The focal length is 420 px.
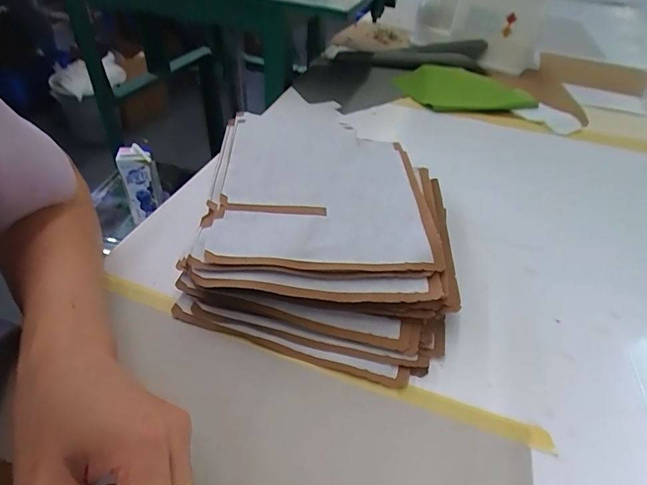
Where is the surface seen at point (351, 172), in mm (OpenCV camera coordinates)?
(30, -76, 449)

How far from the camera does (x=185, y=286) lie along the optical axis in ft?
1.111

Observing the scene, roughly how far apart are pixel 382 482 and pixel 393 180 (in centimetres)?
27.0

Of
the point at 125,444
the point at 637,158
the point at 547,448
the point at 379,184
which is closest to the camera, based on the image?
the point at 125,444

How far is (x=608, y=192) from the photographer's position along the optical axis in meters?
0.666

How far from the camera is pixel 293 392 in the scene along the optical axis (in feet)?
0.989

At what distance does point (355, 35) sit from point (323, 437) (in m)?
0.960

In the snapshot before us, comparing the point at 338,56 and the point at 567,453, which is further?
the point at 338,56

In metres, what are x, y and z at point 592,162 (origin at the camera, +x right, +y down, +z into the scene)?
(0.407, -0.121, 0.629)

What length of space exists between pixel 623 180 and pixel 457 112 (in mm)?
271

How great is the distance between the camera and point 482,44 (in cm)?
77.8

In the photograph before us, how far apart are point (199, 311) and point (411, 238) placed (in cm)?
18.5

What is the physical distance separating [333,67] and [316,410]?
25.03 inches

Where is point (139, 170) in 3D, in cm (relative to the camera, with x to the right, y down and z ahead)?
(-30.6, -11.9, 69.2)

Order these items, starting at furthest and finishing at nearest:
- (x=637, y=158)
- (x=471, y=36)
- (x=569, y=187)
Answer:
1. (x=471, y=36)
2. (x=569, y=187)
3. (x=637, y=158)

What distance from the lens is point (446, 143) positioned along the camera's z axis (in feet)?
2.291

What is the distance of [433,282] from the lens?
0.331 m

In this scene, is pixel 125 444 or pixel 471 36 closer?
pixel 125 444

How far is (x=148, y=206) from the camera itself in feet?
2.410

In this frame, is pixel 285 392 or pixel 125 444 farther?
pixel 285 392

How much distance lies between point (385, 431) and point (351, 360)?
0.180 ft

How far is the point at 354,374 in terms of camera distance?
0.309m

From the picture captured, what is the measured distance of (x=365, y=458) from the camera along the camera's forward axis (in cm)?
27.5
